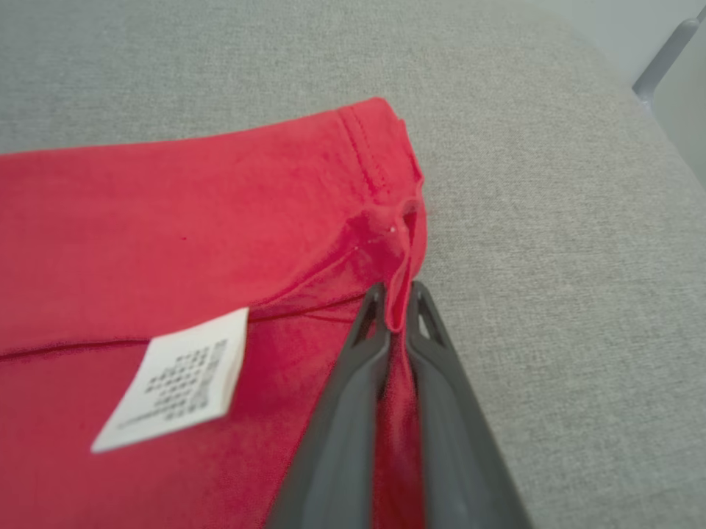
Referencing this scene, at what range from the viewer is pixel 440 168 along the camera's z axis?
0.558 ft

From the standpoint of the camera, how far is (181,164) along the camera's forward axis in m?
0.154

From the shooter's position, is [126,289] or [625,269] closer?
[126,289]

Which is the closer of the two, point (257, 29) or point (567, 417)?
point (567, 417)

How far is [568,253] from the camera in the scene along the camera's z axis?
154mm

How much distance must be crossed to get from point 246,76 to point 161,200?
0.283 feet

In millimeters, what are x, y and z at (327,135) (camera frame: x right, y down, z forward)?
(-11, -57, 161)

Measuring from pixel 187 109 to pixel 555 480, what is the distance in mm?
210

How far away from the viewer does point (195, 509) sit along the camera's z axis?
10.3 centimetres

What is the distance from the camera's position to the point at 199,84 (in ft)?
0.602

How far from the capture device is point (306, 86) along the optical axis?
0.623 ft

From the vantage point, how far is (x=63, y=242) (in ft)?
0.441

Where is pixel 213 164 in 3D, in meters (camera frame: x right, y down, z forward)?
(-0.057, -0.041, 0.155)

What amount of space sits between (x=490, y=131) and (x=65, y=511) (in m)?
0.222

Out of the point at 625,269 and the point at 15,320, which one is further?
the point at 625,269

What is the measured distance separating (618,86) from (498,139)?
13.0 centimetres

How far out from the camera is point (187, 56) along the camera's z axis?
195mm
